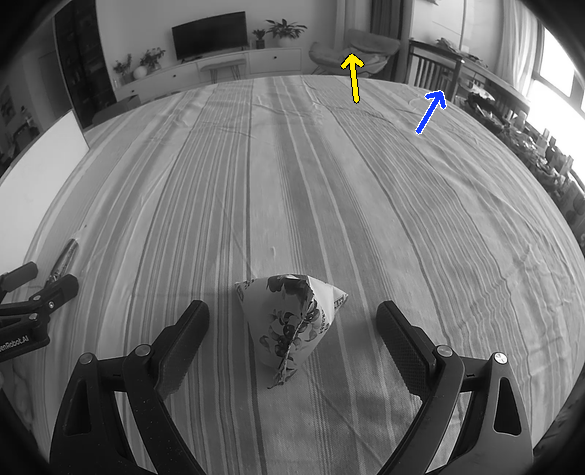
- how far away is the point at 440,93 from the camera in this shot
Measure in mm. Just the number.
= 1243
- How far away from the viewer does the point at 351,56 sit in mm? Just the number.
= 1425
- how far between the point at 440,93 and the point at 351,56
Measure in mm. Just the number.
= 828
